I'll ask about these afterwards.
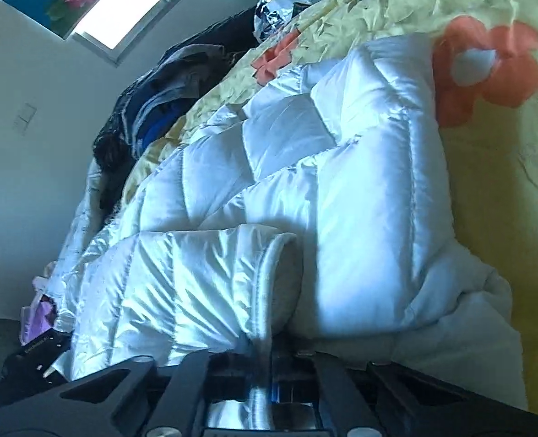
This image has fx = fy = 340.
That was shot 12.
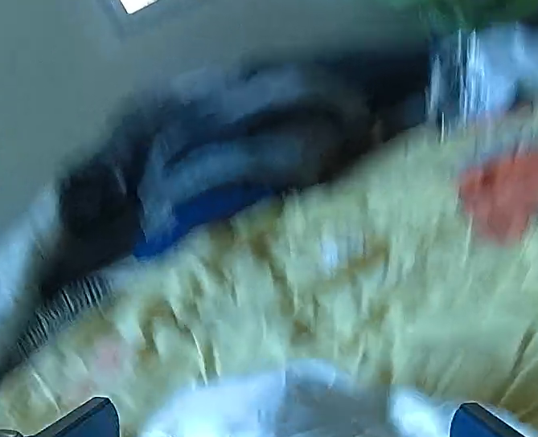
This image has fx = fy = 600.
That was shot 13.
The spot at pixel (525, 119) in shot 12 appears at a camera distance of 113 mm.
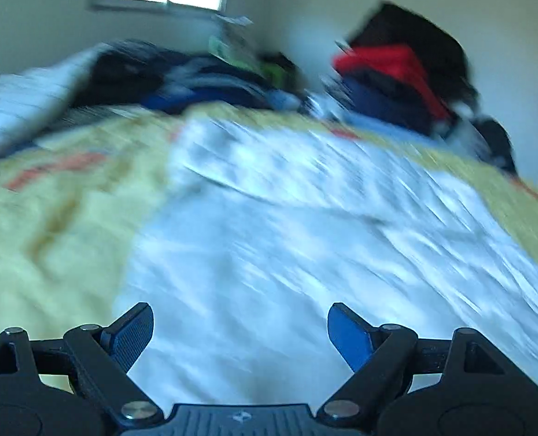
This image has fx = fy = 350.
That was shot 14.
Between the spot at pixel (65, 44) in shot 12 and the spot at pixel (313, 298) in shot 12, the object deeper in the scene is the spot at pixel (65, 44) in shot 12.
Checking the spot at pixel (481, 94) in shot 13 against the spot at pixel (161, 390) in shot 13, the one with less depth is the spot at pixel (161, 390) in shot 13.
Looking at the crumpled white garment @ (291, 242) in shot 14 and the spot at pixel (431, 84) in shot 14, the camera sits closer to the crumpled white garment @ (291, 242) in shot 14.
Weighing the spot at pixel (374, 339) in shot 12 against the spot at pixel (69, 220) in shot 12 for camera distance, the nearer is the spot at pixel (374, 339) in shot 12.
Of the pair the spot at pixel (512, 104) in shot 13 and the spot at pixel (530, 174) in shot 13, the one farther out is the spot at pixel (512, 104) in shot 13.
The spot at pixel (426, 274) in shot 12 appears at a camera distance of 96 mm.
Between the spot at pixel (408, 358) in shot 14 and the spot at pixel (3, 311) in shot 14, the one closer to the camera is the spot at pixel (408, 358) in shot 14.
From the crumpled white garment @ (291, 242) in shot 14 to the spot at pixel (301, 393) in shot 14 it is 174 mm.
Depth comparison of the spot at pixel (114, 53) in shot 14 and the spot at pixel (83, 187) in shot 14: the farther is the spot at pixel (114, 53) in shot 14.
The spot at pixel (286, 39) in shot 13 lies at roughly 2210 mm from the camera.
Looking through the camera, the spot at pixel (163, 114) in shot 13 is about 982 mm away.
